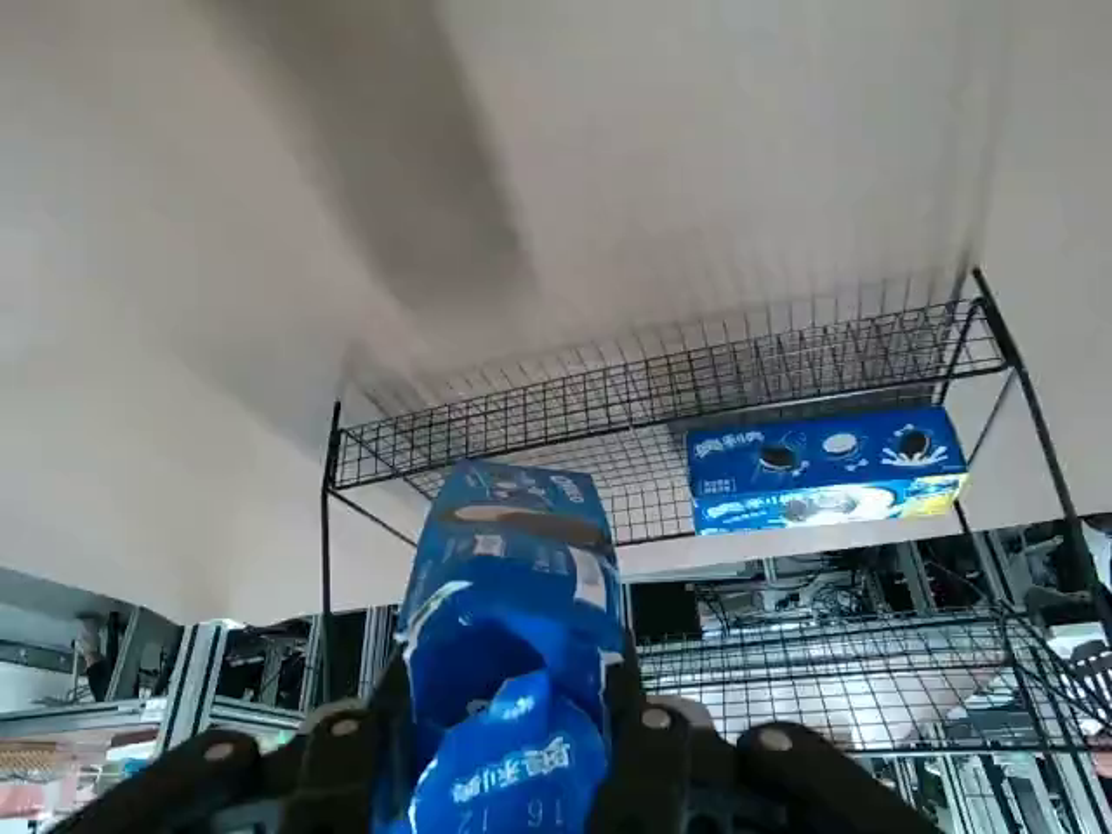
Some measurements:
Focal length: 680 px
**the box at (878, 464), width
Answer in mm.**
about 72 millimetres

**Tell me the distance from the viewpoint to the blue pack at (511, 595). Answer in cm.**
about 14.3 centimetres

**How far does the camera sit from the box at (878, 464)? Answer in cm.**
about 43.1 centimetres

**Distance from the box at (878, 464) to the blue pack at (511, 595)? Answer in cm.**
about 36.0 centimetres

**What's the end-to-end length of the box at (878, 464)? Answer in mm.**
about 171 millimetres

